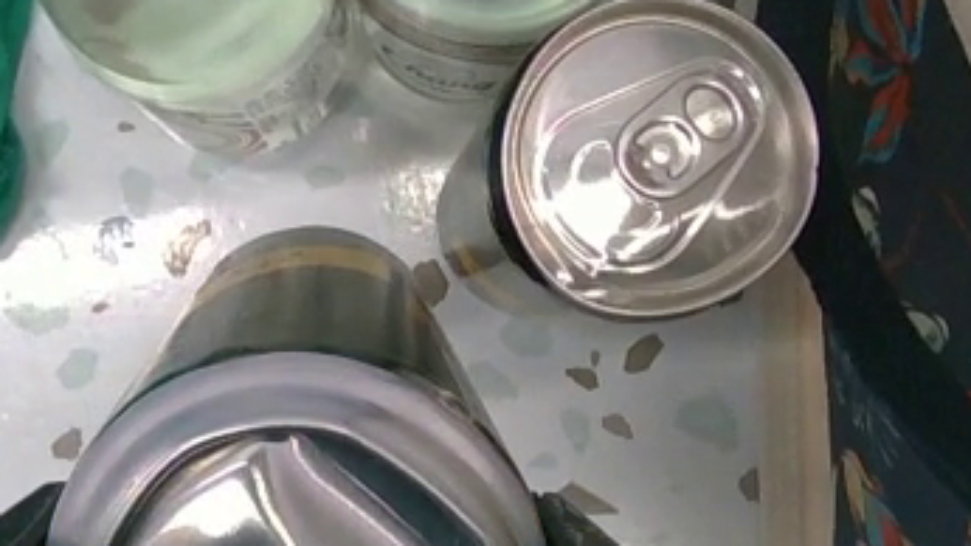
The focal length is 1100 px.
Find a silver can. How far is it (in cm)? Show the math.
Location: (640, 181)
Opposite edges: (517, 88), (768, 269)
Size in pixels = √((768 - 517)² + (269 - 88)²) = 309 px
Real size ≈ 5.2 cm
Distance from the camera = focal length · real size / size in pixels = 1100 · 5.2 / 309 = 18.5 cm
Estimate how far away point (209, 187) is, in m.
0.335
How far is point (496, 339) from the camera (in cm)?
33.2
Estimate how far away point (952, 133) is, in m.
0.187
